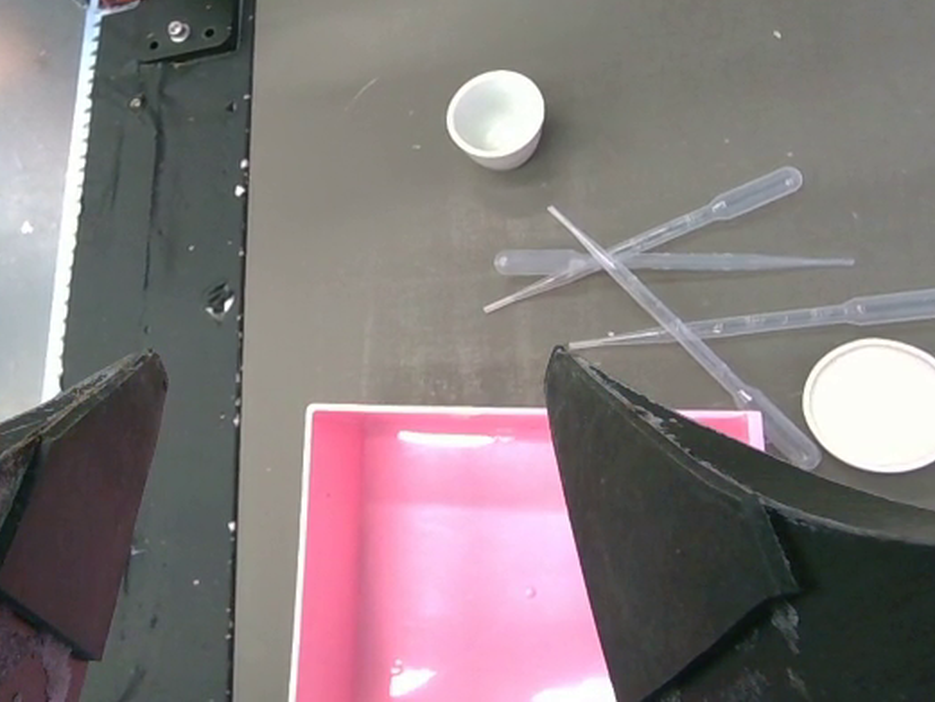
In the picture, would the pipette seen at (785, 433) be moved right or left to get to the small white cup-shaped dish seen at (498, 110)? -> left
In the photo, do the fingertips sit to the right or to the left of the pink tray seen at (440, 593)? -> left
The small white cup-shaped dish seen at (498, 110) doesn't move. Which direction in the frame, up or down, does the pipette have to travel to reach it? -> up
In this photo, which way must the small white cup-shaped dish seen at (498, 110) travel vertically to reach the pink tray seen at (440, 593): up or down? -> down
